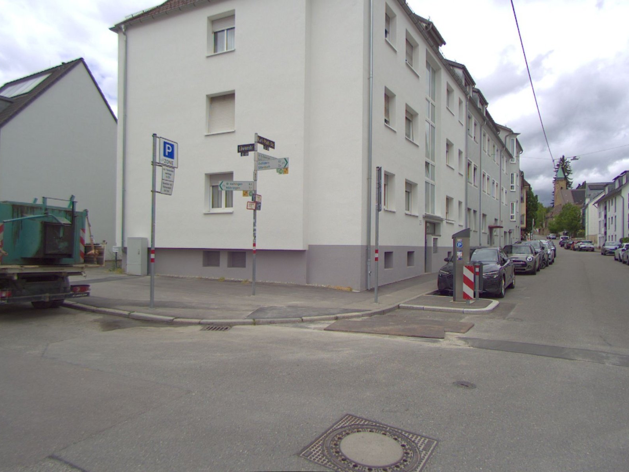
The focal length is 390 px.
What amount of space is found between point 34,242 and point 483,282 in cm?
1048

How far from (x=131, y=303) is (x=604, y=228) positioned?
76.8 meters

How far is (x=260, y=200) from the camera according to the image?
42.7ft

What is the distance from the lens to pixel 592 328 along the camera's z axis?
6959 millimetres

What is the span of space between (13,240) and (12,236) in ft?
0.20

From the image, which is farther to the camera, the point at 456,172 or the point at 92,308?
the point at 456,172

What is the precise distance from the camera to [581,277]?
15.5 metres

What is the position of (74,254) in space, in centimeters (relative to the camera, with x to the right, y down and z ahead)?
(-508, 38, 796)

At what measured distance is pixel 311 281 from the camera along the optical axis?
1264 cm

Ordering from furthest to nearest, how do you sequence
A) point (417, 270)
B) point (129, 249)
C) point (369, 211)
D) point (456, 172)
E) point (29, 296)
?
point (456, 172) → point (417, 270) → point (129, 249) → point (369, 211) → point (29, 296)

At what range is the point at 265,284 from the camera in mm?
12114

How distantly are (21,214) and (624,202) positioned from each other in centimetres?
8607

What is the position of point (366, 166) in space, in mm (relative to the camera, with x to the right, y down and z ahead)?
(1595, -2073, 12041)

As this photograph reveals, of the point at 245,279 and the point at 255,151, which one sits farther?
the point at 245,279

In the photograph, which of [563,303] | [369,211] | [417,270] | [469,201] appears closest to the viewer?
[563,303]

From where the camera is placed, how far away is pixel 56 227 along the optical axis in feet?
23.8

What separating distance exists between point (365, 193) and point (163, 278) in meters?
7.33

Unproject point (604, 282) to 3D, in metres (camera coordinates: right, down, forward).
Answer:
(10.31, 1.58, 14.29)

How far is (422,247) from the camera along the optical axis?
58.4ft

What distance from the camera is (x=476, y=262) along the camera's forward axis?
31.8 feet

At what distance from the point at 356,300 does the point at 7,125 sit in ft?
65.3

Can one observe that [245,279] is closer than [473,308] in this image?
No

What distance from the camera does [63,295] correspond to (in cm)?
785
